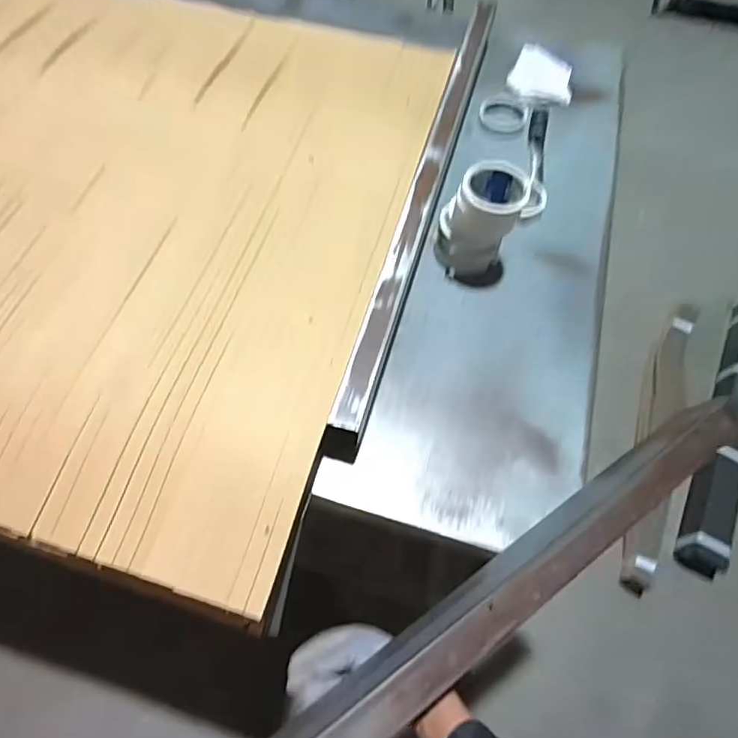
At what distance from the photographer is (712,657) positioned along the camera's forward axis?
49.20 inches

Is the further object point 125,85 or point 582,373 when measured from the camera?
point 125,85

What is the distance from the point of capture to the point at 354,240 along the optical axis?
0.75 metres

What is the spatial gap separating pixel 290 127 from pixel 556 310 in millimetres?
518

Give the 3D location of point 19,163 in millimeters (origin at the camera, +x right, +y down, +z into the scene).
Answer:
(-567, -331, 797)

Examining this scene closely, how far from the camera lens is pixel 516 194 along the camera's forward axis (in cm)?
74.0

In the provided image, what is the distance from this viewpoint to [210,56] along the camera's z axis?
0.95 meters

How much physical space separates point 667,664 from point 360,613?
78.1 centimetres

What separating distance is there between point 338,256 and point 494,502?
399 mm

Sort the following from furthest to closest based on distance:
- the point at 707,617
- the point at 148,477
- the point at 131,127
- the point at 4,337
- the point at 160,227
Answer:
the point at 707,617 → the point at 131,127 → the point at 160,227 → the point at 4,337 → the point at 148,477

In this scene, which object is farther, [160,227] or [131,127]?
[131,127]

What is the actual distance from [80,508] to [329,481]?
0.980 ft

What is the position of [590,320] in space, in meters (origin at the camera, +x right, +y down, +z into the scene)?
(0.320, -0.066, 0.774)

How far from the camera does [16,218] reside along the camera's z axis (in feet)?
2.45

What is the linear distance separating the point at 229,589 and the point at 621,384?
1.54 metres

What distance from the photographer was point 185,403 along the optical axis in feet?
2.00

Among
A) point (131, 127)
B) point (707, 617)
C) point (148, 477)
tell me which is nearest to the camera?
point (148, 477)

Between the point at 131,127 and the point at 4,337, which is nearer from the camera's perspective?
the point at 4,337

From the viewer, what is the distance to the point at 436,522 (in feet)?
2.08

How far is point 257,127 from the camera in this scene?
85.7cm

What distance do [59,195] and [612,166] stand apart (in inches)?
35.97

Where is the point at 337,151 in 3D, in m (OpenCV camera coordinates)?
(-0.055, -0.344, 0.833)

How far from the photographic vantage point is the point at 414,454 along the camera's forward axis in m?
0.67
